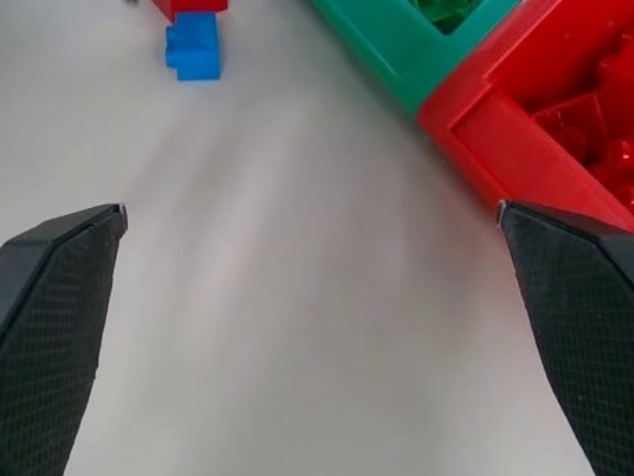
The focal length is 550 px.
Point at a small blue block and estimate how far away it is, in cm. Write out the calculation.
Position in the image: (193, 39)
Endpoints: (192, 13), (192, 79)
Size in the image = 79 - 13 = 66 px
Physical size ≈ 3.0 cm
Depth = focal length · physical size / size in the image = 550 · 3.0 / 66 = 25.0 cm
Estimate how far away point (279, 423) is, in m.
0.159
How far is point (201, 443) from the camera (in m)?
0.155
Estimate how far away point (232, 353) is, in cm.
17.3
